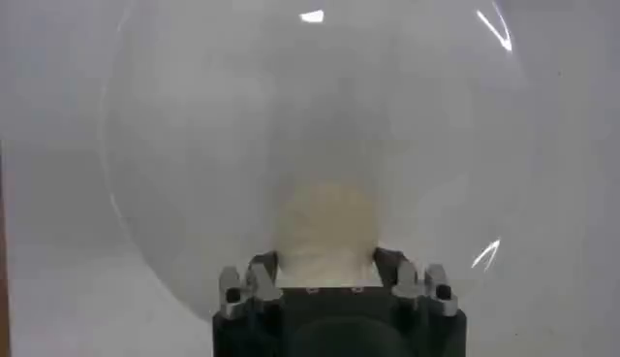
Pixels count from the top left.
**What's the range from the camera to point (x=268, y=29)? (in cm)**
21.8 cm

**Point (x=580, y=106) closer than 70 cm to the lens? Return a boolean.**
true

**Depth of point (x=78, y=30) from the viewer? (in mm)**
198 mm

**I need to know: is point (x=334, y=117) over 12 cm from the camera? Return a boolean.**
true

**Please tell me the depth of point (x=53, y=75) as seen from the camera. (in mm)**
196 mm

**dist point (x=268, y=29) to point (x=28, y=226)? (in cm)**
20.1 cm

